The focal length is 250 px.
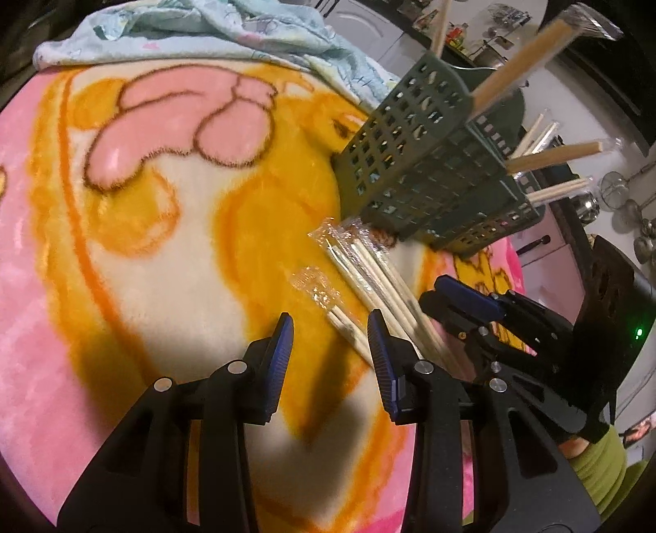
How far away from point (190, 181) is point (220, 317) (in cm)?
8.0

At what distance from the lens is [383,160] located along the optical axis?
0.486ft

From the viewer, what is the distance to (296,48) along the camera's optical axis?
22.9cm

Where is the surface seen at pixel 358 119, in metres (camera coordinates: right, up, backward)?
(0.035, 0.163, -0.258)

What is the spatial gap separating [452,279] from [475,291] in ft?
0.064

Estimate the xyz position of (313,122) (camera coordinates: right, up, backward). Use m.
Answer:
(-0.013, 0.128, -0.210)

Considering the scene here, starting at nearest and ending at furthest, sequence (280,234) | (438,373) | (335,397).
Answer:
(438,373)
(335,397)
(280,234)

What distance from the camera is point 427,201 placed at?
0.532ft

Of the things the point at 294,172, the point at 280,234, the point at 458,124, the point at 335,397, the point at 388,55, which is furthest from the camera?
the point at 388,55

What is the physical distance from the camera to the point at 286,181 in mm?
164

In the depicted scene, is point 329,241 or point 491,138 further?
point 491,138

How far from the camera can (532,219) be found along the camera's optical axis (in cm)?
18.7

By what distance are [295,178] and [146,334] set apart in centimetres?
13.5

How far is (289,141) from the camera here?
182mm

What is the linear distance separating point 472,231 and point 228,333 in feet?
0.708

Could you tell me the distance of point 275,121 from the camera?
0.184m

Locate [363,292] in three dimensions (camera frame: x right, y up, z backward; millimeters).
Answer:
(22, -20, -156)

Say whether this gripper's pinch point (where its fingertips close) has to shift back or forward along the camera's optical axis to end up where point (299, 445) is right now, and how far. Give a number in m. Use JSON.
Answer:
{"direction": "back", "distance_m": 0.030}

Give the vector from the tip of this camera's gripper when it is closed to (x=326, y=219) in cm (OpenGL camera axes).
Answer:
(-0.1, 6.2, -3.8)

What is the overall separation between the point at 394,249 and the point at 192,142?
16.8 cm

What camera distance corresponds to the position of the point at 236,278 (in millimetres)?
121

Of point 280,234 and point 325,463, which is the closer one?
point 325,463

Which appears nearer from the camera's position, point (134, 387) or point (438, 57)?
point (134, 387)

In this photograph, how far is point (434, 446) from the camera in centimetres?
4.5

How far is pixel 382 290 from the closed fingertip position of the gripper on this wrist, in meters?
0.052

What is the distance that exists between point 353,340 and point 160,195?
0.446 feet

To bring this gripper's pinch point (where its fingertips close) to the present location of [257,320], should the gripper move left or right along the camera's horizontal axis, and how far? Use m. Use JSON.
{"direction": "left", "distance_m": 0.034}
